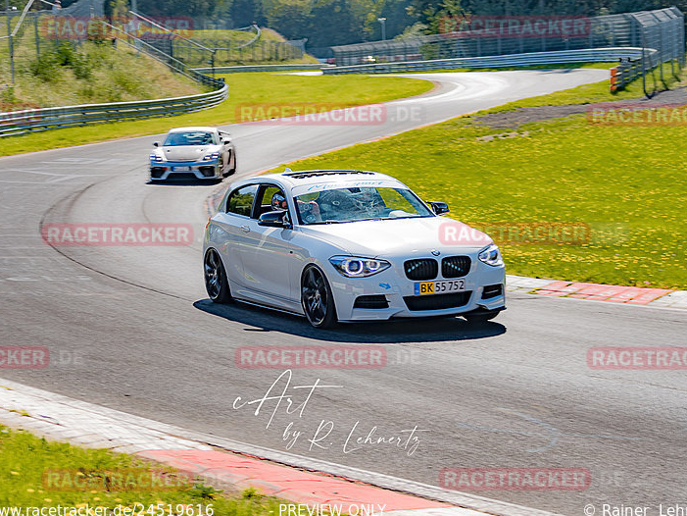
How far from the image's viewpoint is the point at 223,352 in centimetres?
960

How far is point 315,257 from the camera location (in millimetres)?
10333

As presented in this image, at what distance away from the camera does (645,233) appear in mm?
17314

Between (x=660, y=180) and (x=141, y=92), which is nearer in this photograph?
(x=660, y=180)

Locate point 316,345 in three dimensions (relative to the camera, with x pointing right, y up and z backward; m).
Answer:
(-0.28, -0.89, -9.78)

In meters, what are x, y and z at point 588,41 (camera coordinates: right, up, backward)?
(17.50, 15.43, -69.02)

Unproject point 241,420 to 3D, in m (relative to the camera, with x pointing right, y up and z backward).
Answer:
(-0.79, -1.26, -7.46)

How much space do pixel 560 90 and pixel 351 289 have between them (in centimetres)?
4033

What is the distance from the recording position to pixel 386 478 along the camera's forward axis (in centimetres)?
615

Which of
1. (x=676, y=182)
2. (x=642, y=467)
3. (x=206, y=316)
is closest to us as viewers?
(x=642, y=467)

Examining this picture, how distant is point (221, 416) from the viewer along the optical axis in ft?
24.8

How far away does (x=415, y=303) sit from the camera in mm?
10025

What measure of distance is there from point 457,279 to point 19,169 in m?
23.6

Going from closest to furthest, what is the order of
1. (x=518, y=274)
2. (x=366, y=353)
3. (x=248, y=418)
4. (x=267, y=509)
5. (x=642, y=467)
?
(x=267, y=509) < (x=642, y=467) < (x=248, y=418) < (x=366, y=353) < (x=518, y=274)

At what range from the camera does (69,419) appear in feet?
23.1

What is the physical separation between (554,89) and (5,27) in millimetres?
27515

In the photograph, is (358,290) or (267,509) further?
(358,290)

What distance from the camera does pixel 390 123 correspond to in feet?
134

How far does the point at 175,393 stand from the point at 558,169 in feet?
62.5

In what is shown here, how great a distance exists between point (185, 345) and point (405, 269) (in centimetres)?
240

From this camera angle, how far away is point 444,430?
707 cm

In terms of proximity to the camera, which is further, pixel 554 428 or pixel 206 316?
pixel 206 316

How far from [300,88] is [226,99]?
861 cm
